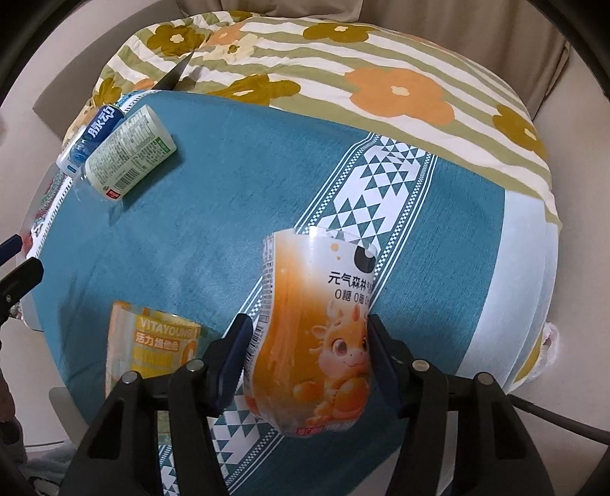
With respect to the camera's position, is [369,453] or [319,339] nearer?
[319,339]

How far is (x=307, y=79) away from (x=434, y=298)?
613 millimetres

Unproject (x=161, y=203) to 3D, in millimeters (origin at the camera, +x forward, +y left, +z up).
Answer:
(181, 132, 52)

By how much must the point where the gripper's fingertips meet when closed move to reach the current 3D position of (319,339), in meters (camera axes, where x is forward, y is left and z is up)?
(-0.044, -0.004, 0.006)

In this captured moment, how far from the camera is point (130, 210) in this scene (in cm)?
18.4

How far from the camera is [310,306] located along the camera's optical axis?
0.089 m

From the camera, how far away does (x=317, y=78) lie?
1.582ft

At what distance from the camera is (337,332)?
0.288ft

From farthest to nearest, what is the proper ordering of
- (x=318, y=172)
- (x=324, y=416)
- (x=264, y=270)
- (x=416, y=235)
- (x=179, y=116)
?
(x=179, y=116) → (x=318, y=172) → (x=416, y=235) → (x=264, y=270) → (x=324, y=416)

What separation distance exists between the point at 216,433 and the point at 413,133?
0.552 meters

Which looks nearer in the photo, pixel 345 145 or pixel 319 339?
pixel 319 339

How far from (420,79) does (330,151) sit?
579 millimetres

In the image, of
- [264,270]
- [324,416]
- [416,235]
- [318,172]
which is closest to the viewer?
[324,416]

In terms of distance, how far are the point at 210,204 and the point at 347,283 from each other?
0.443 ft

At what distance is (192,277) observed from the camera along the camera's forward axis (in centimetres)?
15.8

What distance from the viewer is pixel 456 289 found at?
0.448 feet

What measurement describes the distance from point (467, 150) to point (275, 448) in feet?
1.854

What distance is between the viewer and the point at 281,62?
531 millimetres

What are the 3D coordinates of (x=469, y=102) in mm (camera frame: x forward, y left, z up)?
(418, -455, 437)

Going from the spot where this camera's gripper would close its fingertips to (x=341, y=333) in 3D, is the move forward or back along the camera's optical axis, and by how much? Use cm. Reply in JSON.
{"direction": "back", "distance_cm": 4.1}

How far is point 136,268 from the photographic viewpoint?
166mm

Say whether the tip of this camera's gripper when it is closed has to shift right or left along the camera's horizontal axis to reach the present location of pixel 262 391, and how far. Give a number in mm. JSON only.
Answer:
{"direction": "left", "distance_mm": 19}

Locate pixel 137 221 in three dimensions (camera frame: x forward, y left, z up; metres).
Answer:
(0.179, 0.160, 0.037)

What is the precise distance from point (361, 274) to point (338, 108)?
48.7 cm

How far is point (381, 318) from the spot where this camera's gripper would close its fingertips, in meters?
0.047

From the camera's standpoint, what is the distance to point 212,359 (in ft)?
0.254

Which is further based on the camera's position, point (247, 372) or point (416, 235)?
point (416, 235)
